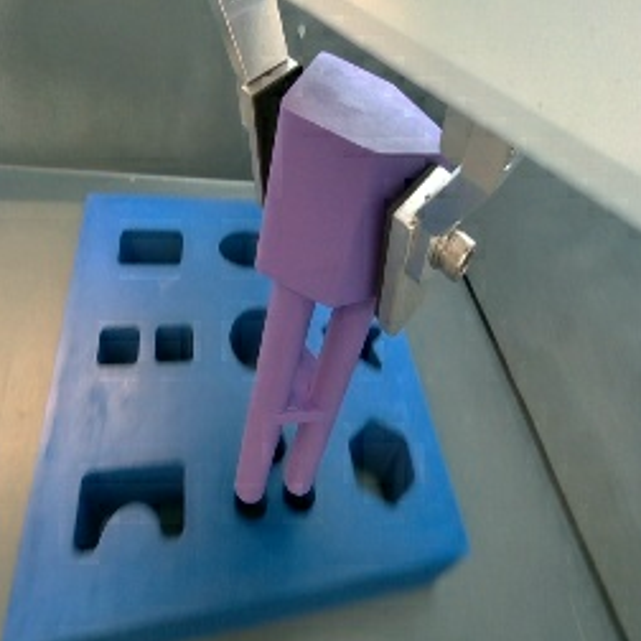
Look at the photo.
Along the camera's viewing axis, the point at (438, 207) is 10.0cm out.
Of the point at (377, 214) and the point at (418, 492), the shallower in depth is the point at (377, 214).
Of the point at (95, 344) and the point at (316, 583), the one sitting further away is the point at (95, 344).
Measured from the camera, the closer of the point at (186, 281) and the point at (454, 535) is the point at (454, 535).
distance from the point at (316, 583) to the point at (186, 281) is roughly 17.1cm
